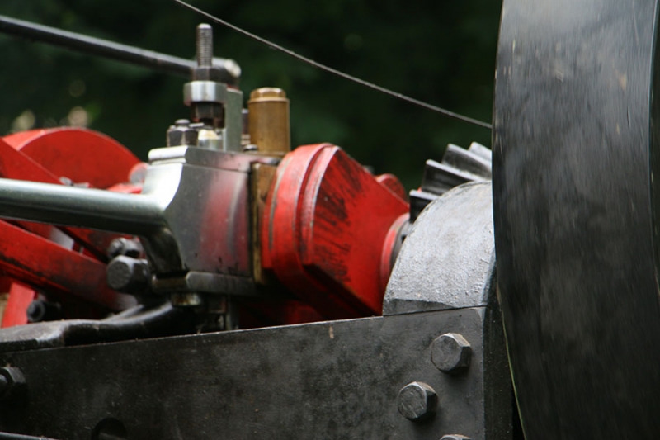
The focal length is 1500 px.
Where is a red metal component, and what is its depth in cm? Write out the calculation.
Location: (330, 231)
Edge pixels: (312, 145), (350, 315)
Apparent size = √((350 − 312)² + (315 − 145)²) = 174 px
Real size ≈ 19.4 cm
Distance = focal length × real size ÷ apparent size = 1500 × 19.4 ÷ 174 = 167.2 cm
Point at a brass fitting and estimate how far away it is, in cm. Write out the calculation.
Location: (270, 120)
Edge pixels: (265, 87), (274, 154)
Apparent size = √((274 − 265)² + (154 − 87)²) = 68 px
Real size ≈ 8.1 cm
Distance = focal length × real size ÷ apparent size = 1500 × 8.1 ÷ 68 = 178.7 cm
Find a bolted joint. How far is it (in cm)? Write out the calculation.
Location: (128, 275)
Edge pixels: (106, 270), (150, 278)
Apparent size = √((150 − 106)² + (278 − 270)²) = 45 px
Real size ≈ 5.1 cm
Distance = focal length × real size ÷ apparent size = 1500 × 5.1 ÷ 45 = 170.0 cm
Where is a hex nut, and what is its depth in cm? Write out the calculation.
Location: (451, 353)
Edge pixels: (436, 338), (467, 368)
Apparent size = √((467 − 436)² + (368 − 338)²) = 43 px
Real size ≈ 3.8 cm
Distance = focal length × real size ÷ apparent size = 1500 × 3.8 ÷ 43 = 132.6 cm
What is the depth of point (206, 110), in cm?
175.0
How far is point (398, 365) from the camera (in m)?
1.332
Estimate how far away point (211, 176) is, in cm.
163.1
